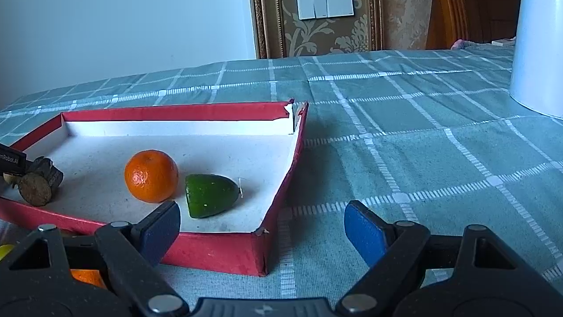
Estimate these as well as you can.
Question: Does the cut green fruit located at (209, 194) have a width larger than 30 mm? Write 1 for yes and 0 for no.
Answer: 1

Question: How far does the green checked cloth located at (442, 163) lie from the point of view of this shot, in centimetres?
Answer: 26.3 cm.

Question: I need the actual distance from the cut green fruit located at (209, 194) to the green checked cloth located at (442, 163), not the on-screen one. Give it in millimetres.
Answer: 201 mm.

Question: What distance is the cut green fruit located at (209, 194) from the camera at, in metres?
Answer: 0.225 m.

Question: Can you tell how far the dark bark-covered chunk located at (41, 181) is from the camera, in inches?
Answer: 9.6 in.

